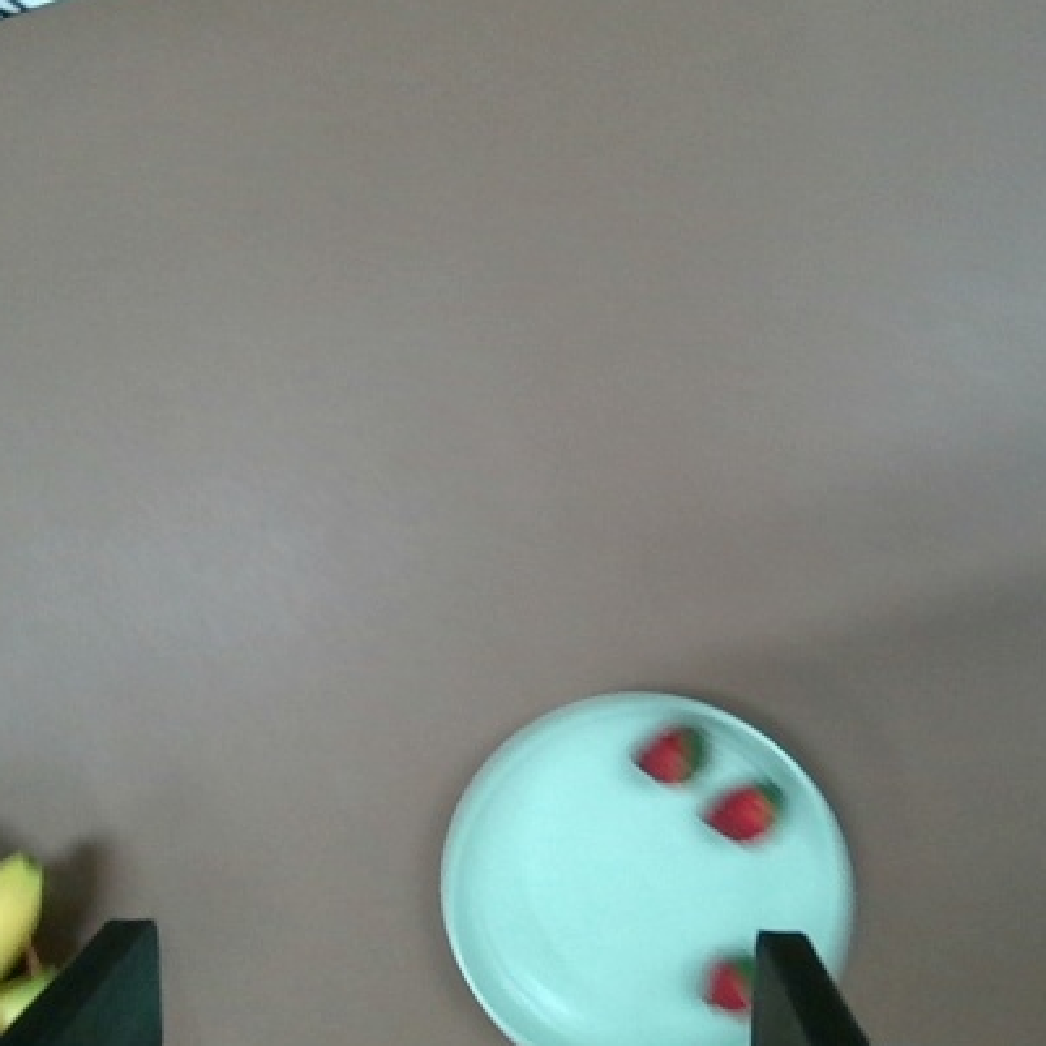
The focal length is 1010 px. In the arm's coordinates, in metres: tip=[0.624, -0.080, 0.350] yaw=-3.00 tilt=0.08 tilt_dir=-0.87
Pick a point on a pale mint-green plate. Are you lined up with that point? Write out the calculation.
Pale mint-green plate: at (593, 893)
Going straight down, the gripper lands at: (532, 710)
Error right in the image ≈ 0.030 m
Error up in the image ≈ -0.096 m
Image right, in the arm's axes = (cos(yaw), sin(yaw)) = (cos(-3.00), sin(-3.00)) = (-0.990, -0.141)
Image up, in the arm's axes = (-sin(yaw), cos(yaw)) = (0.141, -0.990)
Move = error right × image right + error up × image up = 0.030 × (-0.990, -0.141) + (-0.096) × (0.141, -0.990) = (-0.043, 0.091) m
New position = tip + move = (0.624, -0.080) + (-0.043, 0.091) = (0.581, 0.011) m
Length of the move = √((-0.043)² + 0.091²) = 0.101 m
Lined up (within 0.02 m)? 0.101 ≥ 0.02, so no
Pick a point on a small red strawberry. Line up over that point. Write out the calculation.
Small red strawberry: at (742, 815)
Going straight down, the gripper lands at: (532, 710)
Error right in the image ≈ 0.105 m
Error up in the image ≈ -0.053 m
Image right, in the arm's axes = (cos(yaw), sin(yaw)) = (cos(-3.00), sin(-3.00)) = (-0.990, -0.141)
Image up, in the arm's axes = (-sin(yaw), cos(yaw)) = (0.141, -0.990)
Move = error right × image right + error up × image up = 0.105 × (-0.990, -0.141) + (-0.053) × (0.141, -0.990) = (-0.111, 0.038) m
New position = tip + move = (0.624, -0.080) + (-0.111, 0.038) = (0.513, -0.042) m
Length of the move = √((-0.111)² + 0.038²) = 0.117 m
Already lined up (within 0.02 m)? 0.117 ≥ 0.02, so no
